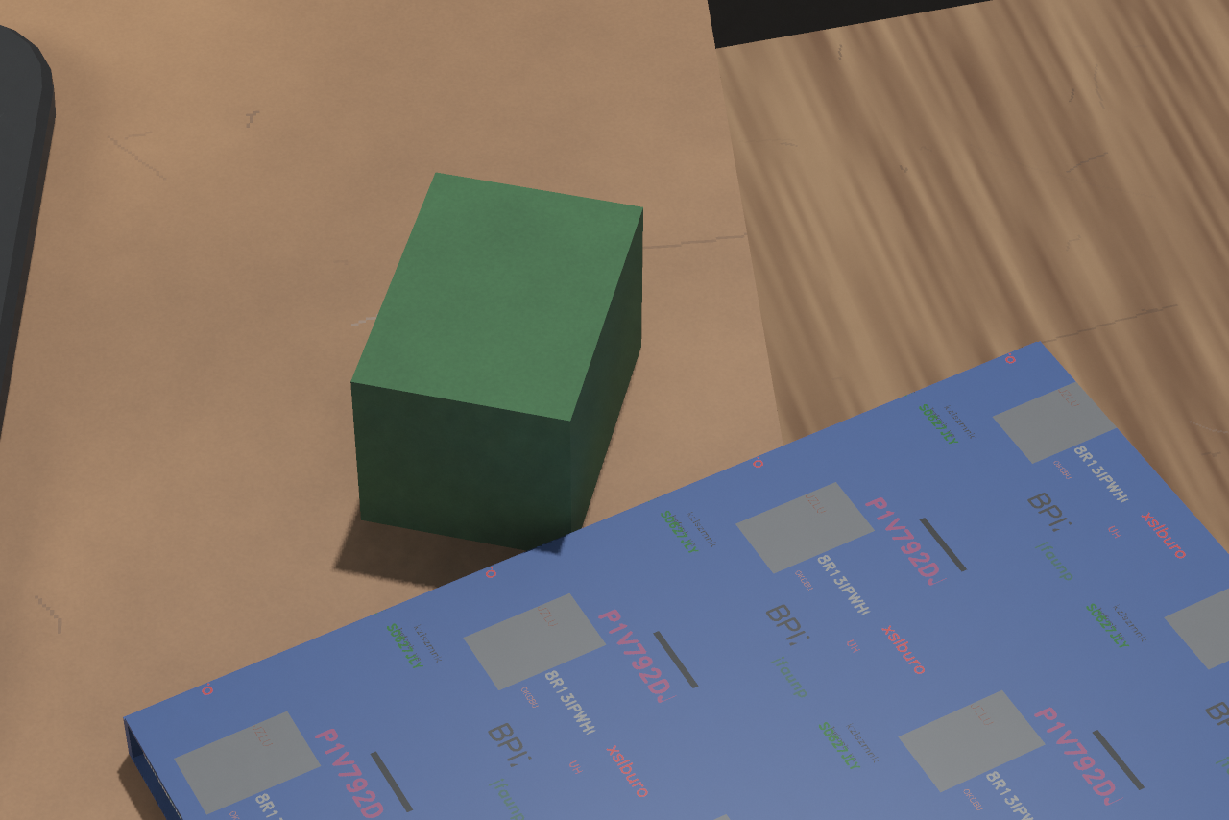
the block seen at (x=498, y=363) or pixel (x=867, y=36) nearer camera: the block seen at (x=498, y=363)
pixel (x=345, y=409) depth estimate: 0.687 m
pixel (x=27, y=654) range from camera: 0.644 m
